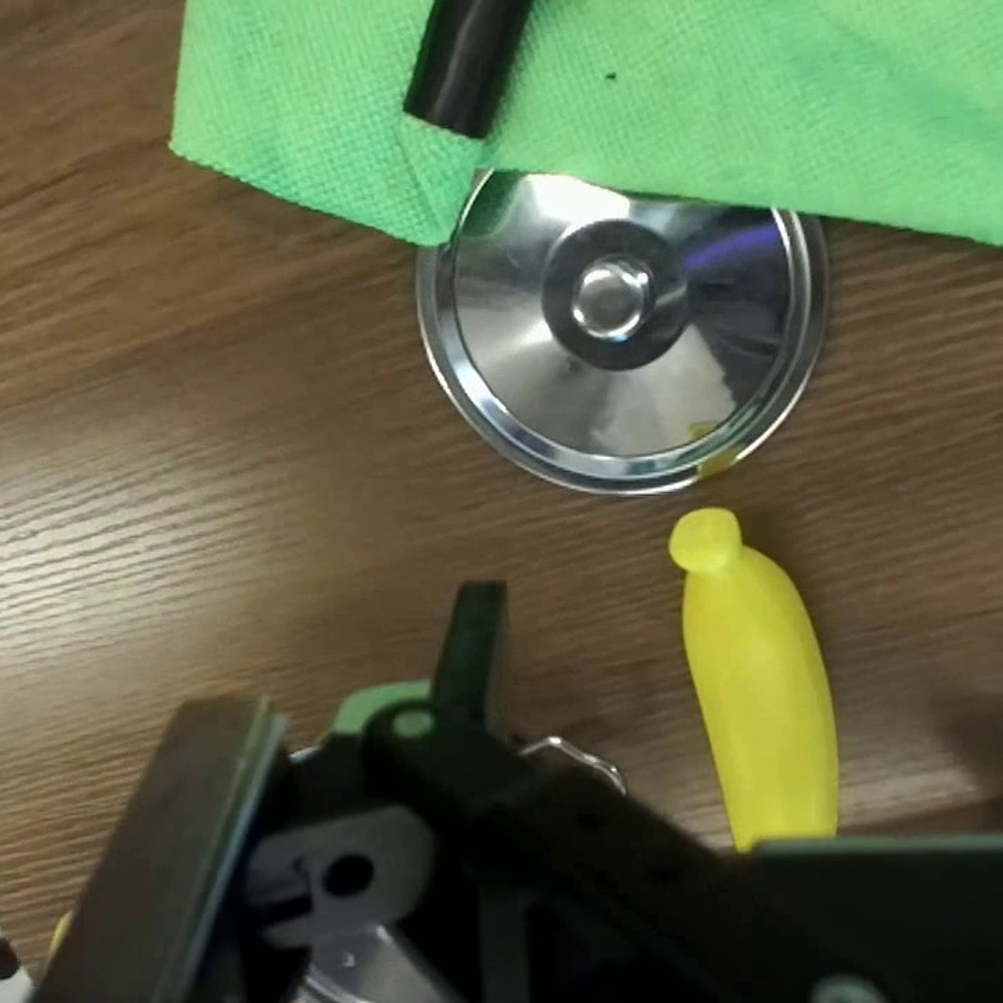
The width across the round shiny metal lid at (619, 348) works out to 3.8 inches.
